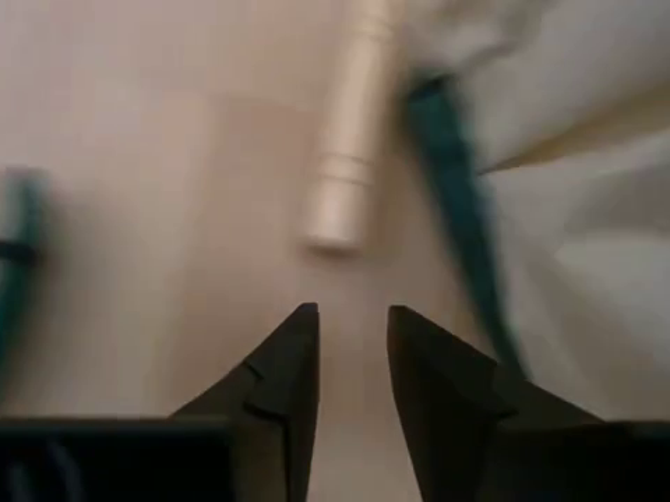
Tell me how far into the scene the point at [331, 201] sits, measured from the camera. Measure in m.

0.15 m

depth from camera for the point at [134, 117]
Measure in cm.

14 cm

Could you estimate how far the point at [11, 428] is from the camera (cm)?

3 cm

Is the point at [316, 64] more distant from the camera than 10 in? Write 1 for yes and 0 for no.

0

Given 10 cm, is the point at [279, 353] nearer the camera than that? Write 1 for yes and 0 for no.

1

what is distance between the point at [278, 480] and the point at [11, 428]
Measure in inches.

1 in

